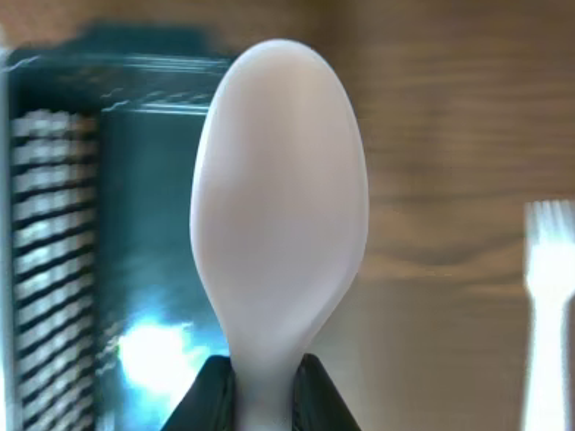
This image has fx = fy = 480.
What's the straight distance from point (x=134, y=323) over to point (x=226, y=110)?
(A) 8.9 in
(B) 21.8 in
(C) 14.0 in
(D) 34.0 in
A
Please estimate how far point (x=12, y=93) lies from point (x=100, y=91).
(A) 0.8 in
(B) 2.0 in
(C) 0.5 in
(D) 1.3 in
B
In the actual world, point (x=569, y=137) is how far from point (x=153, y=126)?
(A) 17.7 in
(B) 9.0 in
B
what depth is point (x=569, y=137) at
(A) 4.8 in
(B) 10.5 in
B
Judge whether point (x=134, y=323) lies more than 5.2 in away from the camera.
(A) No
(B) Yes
B
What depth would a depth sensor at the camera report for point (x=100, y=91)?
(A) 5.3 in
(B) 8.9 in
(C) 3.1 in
B
